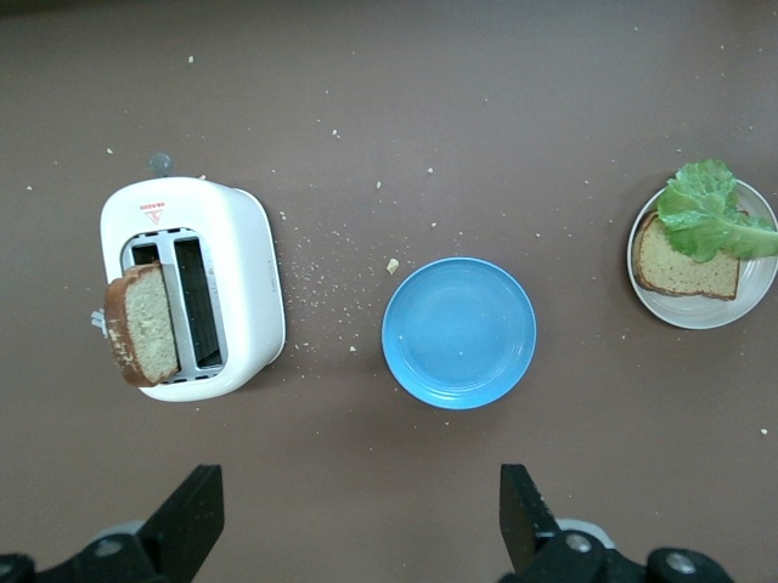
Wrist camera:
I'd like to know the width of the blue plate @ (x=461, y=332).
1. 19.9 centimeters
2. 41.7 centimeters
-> 1
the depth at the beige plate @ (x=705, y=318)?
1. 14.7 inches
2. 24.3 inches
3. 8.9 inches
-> 2
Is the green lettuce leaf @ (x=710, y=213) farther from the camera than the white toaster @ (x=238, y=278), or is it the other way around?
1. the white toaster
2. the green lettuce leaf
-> 2
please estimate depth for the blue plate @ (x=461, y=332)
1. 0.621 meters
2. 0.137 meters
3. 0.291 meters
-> 1
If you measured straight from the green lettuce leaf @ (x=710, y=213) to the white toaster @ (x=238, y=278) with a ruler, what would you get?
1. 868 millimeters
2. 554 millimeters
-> 2
